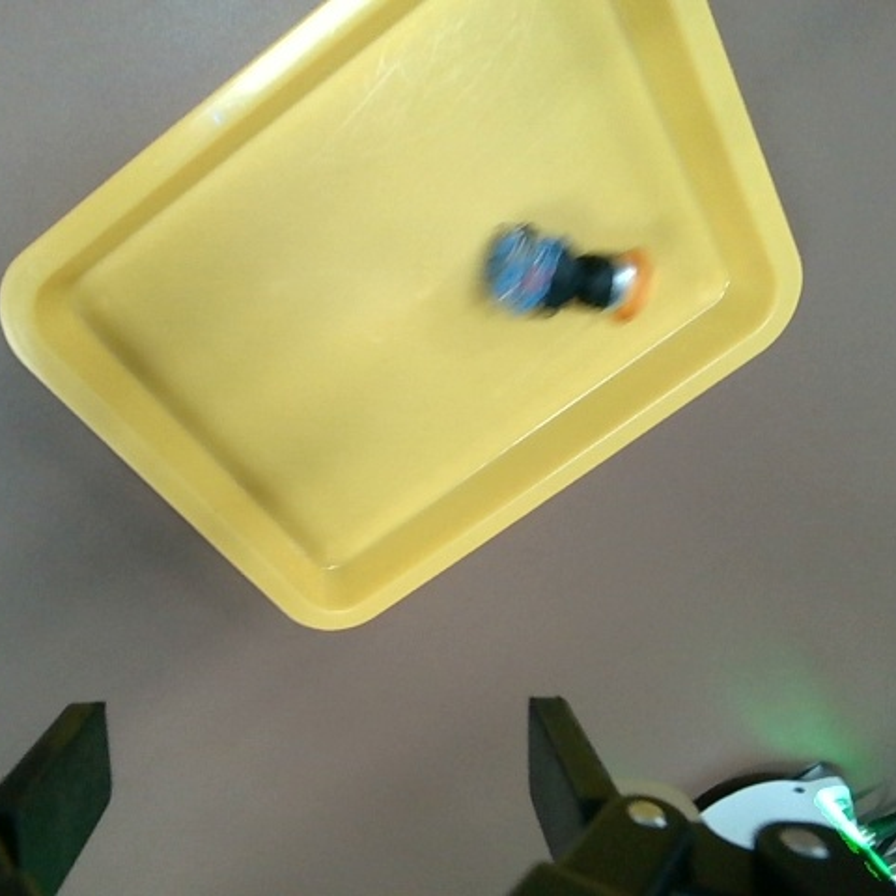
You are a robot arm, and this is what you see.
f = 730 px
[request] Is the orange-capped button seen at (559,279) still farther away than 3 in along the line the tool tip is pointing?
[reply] yep
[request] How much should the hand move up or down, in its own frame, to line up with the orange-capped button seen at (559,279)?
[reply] 12.2 cm up
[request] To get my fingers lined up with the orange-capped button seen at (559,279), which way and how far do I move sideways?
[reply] 10.9 cm right
